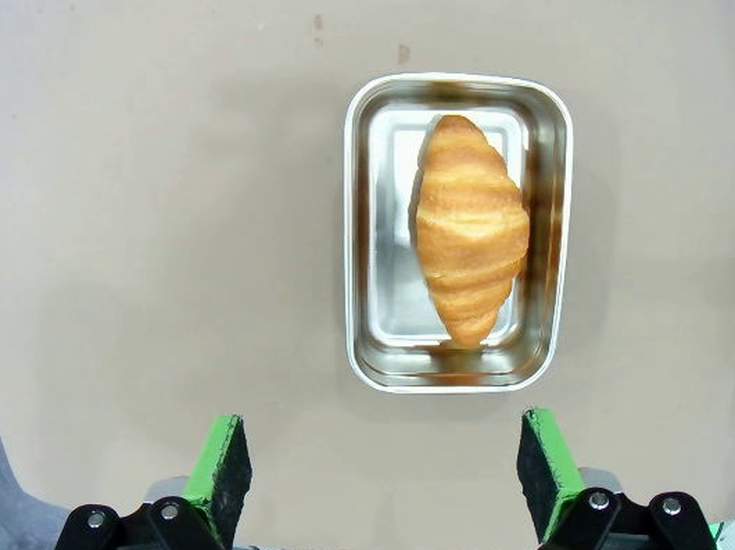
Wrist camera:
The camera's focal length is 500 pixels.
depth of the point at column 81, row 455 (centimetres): 38
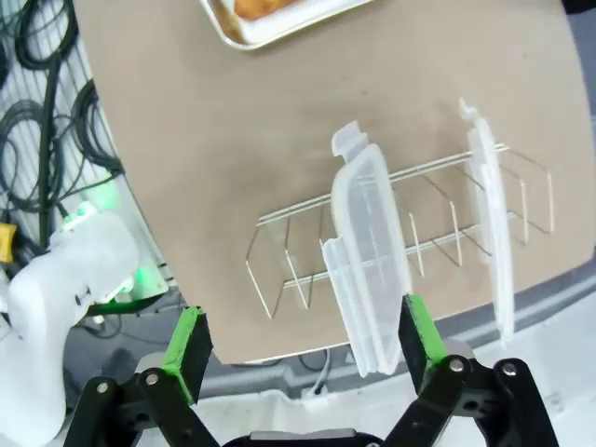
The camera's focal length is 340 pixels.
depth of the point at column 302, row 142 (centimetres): 35
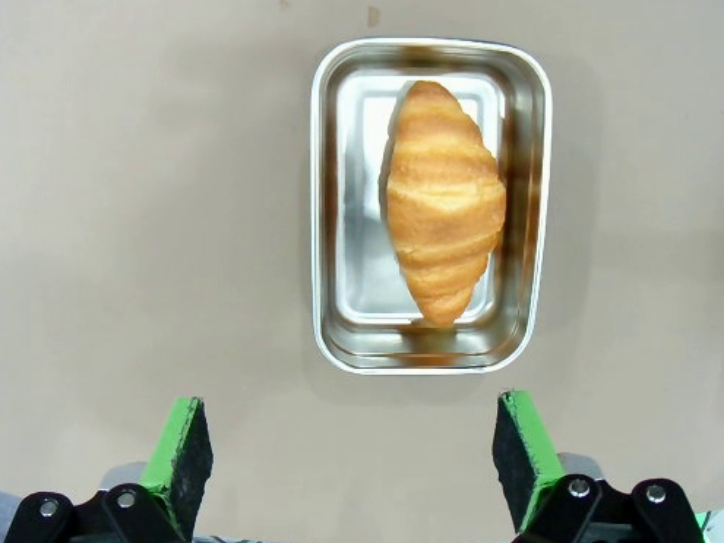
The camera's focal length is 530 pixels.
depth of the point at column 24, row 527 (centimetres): 7
